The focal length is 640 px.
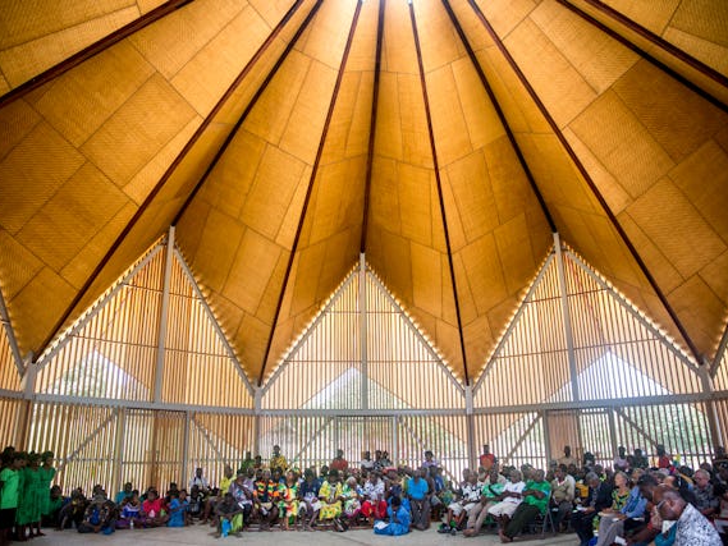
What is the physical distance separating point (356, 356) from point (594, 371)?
7.16 meters

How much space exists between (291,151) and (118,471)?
9328 millimetres

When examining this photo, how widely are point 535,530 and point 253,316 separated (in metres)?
10.2

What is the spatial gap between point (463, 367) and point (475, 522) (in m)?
7.74

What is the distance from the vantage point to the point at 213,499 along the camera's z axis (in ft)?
51.6

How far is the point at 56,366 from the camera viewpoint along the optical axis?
51.3 ft

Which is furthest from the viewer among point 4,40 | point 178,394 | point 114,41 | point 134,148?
point 178,394

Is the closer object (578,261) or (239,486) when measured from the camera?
(239,486)

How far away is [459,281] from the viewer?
19457mm

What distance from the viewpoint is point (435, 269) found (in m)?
19.7

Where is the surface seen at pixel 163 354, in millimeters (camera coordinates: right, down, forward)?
(-5651, 2303, 17822)

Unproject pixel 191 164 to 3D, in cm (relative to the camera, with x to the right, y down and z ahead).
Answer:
(-425, -268, 1562)

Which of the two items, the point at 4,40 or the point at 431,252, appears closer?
the point at 4,40

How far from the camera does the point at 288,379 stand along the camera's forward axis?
2013 cm

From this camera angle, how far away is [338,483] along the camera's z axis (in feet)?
48.7

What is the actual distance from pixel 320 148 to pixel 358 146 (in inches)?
53.3

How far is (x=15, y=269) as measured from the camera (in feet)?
45.4

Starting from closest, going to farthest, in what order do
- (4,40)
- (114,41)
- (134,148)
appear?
(4,40)
(114,41)
(134,148)

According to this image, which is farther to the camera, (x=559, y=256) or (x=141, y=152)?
(x=559, y=256)

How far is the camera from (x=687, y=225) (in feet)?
49.2

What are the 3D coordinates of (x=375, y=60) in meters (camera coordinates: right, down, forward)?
(0.27, -5.06, 15.19)

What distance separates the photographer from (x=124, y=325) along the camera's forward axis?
17.2 m

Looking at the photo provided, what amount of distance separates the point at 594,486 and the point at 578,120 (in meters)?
7.85
